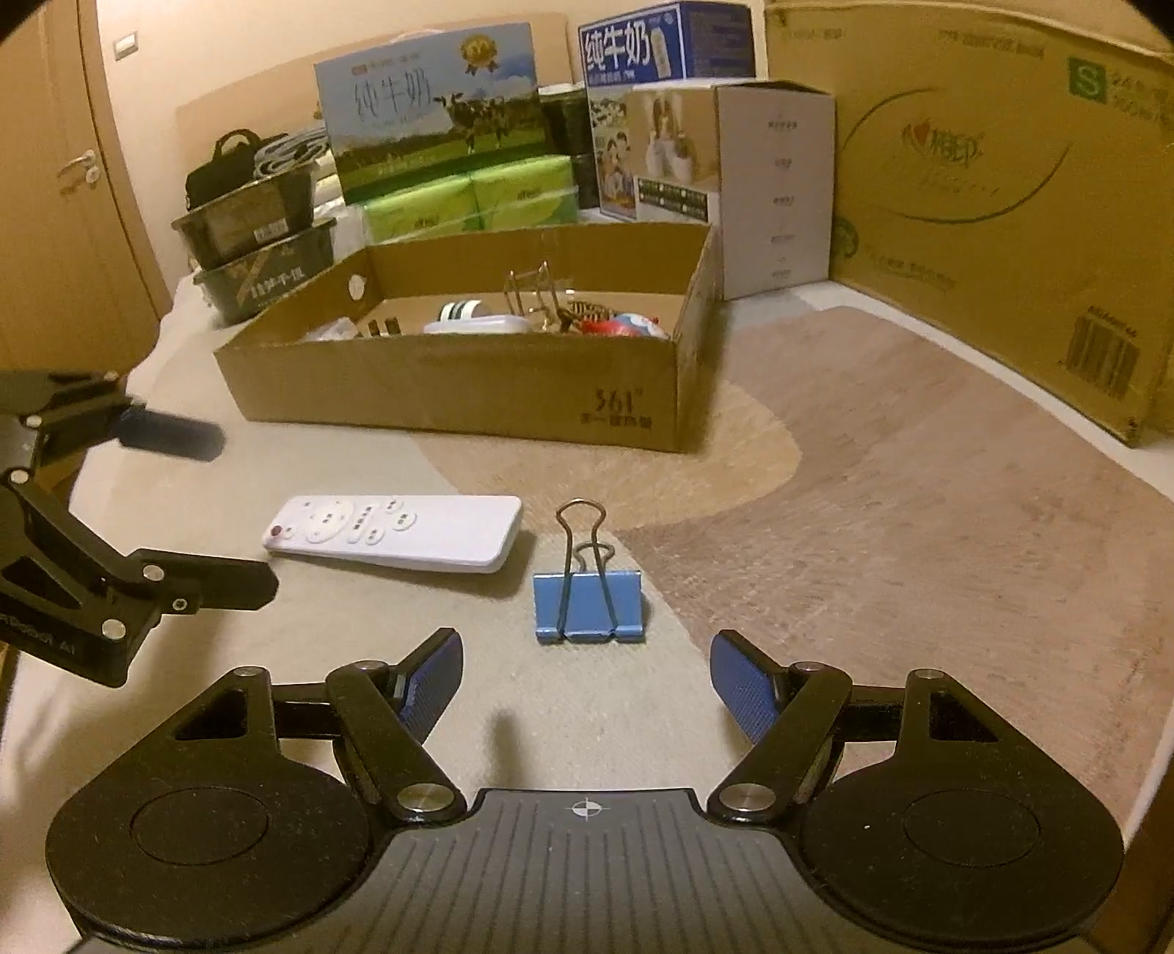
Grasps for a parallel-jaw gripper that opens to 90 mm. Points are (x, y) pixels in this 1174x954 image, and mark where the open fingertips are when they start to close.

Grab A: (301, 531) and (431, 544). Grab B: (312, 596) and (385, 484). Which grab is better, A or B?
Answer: B

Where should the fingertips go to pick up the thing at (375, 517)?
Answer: [[351, 602], [403, 487]]

